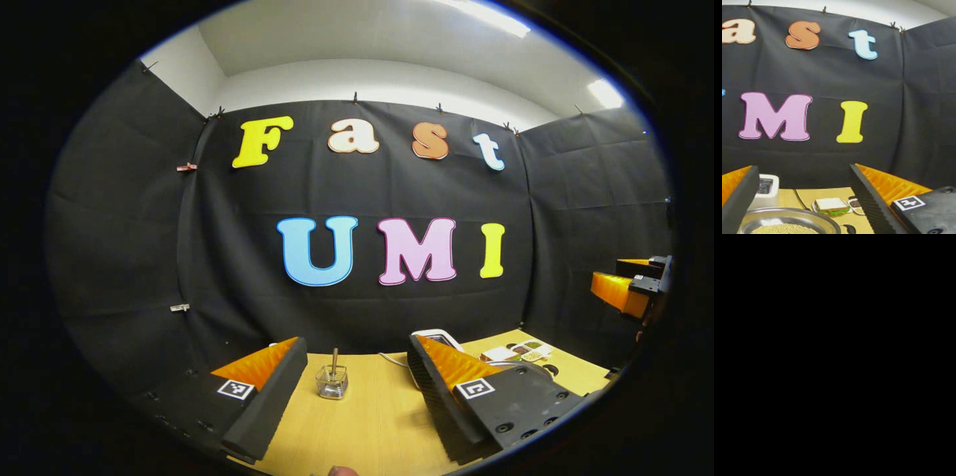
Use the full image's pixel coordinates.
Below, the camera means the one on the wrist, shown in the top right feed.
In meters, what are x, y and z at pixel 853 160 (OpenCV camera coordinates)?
(0.083, 0.263, 0.879)

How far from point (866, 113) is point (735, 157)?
69.0 centimetres

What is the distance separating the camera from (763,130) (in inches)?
27.58

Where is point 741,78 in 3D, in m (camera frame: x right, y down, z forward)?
(-0.427, -0.194, 0.652)

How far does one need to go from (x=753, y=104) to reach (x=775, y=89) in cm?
12.7

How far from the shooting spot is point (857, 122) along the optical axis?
2.851 feet

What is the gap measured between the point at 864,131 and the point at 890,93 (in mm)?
289

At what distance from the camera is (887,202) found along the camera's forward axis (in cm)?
8.6

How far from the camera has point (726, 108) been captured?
635 millimetres

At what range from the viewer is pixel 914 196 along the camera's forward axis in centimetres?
8.0

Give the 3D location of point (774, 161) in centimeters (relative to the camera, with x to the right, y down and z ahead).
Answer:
(-28.8, 23.9, 72.8)

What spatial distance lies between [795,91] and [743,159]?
43.7 centimetres

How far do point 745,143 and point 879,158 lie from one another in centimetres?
72.1

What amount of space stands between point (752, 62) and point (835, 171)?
73.5cm

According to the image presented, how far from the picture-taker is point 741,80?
0.653 m

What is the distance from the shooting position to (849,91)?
2.761ft

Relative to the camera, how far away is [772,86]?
2.310ft

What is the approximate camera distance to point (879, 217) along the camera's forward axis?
3.11 inches
